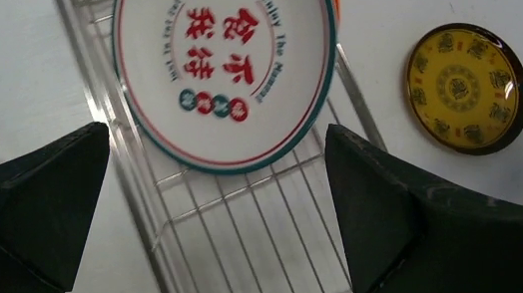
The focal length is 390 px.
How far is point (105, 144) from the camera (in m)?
0.147
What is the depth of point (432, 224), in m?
0.069
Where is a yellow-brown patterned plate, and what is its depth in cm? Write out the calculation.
Location: (463, 75)
Edge pixels: (419, 41), (515, 136)
Span in the image = √((515 − 419)² + (136 − 41)²) = 135 px
Real span ≈ 15.1 cm
Depth = focal length × real span ÷ span in the image = 390 × 15.1 ÷ 135 = 43.6 cm
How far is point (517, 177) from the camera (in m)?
0.438
